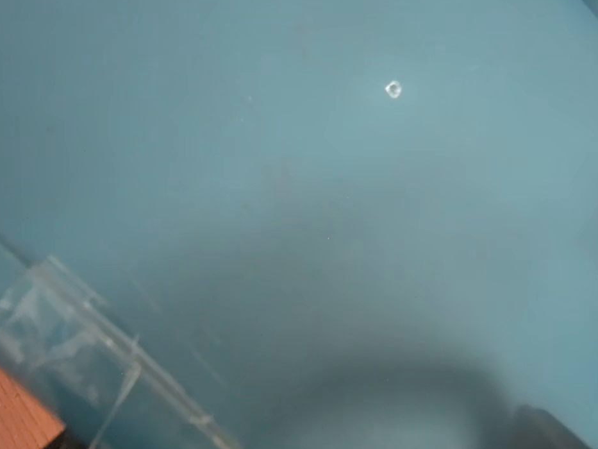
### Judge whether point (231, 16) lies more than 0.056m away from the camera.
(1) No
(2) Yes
(2) Yes

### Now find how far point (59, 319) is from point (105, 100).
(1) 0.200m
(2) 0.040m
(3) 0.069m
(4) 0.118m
(2) 0.040m

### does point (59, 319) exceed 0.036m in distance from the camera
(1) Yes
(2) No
(1) Yes

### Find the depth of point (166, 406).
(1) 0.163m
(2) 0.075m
(2) 0.075m

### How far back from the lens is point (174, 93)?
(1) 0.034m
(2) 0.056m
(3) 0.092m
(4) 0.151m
(3) 0.092m

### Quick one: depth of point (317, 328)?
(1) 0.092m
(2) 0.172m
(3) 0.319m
(1) 0.092m

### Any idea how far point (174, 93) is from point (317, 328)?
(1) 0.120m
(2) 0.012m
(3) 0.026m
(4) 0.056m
(4) 0.056m

